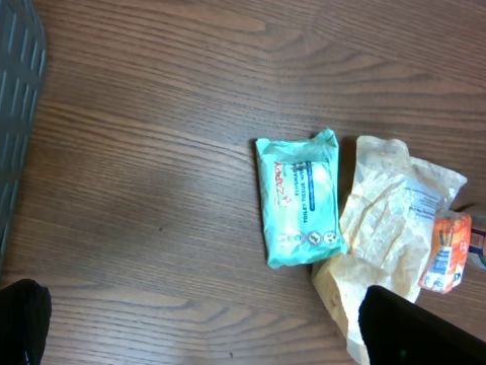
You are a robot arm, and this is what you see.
Give me the fingertip distance to the orange packet at pixel (451,232). (in mm) Reply in plain English. Distance from the fingertips to the orange packet at pixel (451,232): 315 mm.
How much further along its pointing direction must the tool tip go to reach the level of the teal packet at pixel (298,162), in mm? Answer in a sentence. Ignoring sideways offset, the teal packet at pixel (298,162) is ahead of the fingertips along the tool axis by 213 mm.
Where does the teal packet at pixel (298,162) sit laterally compared with the fingertips, in mm? Answer in a sentence. The lateral move that lines the hand up with the teal packet at pixel (298,162) is 89 mm right.
